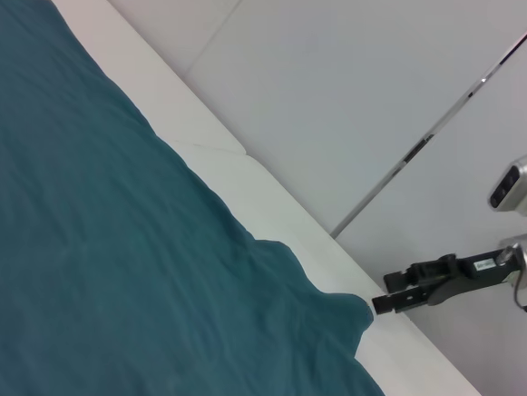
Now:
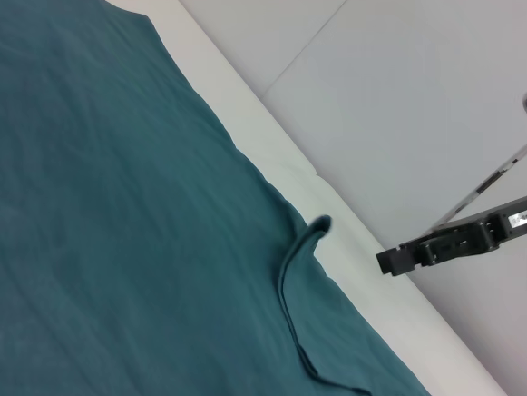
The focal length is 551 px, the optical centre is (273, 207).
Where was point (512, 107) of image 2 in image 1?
[432, 75]
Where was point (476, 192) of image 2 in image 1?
[403, 161]
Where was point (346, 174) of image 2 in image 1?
[276, 152]
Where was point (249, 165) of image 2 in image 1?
[172, 153]
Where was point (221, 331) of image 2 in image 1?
[144, 337]
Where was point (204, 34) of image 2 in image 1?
[117, 14]
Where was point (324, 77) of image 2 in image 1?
[246, 54]
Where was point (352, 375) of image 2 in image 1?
[287, 361]
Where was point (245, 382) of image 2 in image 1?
[171, 388]
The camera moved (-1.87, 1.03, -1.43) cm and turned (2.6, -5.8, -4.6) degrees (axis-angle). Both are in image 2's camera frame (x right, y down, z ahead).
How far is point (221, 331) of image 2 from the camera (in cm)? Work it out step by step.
In image 1: (144, 337)
Lens distortion: small
With the camera's turn undone = (144, 337) rotated by (-2.6, 5.8, 4.6) degrees = (190, 352)
Shift in x = 190 − 221 = -31 px
Pixels from centre = 190 − 273 = -83 px
Depth = (focal length × move right − pixels from centre × move ahead) / shift = (551 × (-1.87) − (-83) × (-1.43)) / (-31) = (-1030.37 − 118.69) / (-31) = -1149.06 / (-31) = 37.1 cm
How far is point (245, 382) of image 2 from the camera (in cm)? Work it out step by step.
In image 1: (171, 388)
Lens distortion: small
With the camera's turn undone = (171, 388) rotated by (-2.6, 5.8, 4.6) degrees = (212, 407)
Shift in x = 212 − 245 = -33 px
Pixels from centre = 212 − 273 = -61 px
Depth = (focal length × move right − pixels from centre × move ahead) / shift = (551 × (-1.87) − (-61) × (-1.43)) / (-33) = (-1030.37 − 87.23) / (-33) = -1117.6 / (-33) = 33.9 cm
